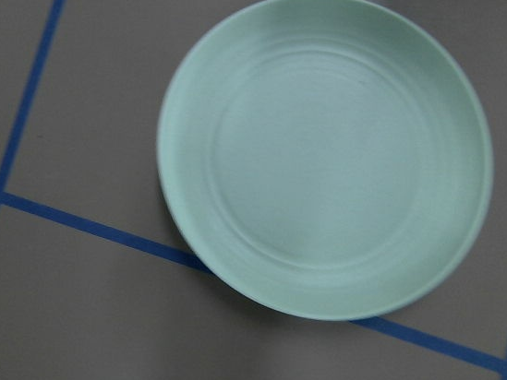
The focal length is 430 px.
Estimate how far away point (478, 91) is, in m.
0.318
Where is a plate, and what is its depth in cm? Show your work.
Location: (324, 148)
Endpoints: (158, 156), (491, 156)
Span in pixels = 491 − 158 = 333 px
Physical span ≈ 22.9 cm
Distance = focal length × physical span ÷ span in pixels = 430 × 22.9 ÷ 333 = 29.6 cm
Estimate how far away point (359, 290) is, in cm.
30.0
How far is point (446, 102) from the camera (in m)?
0.303
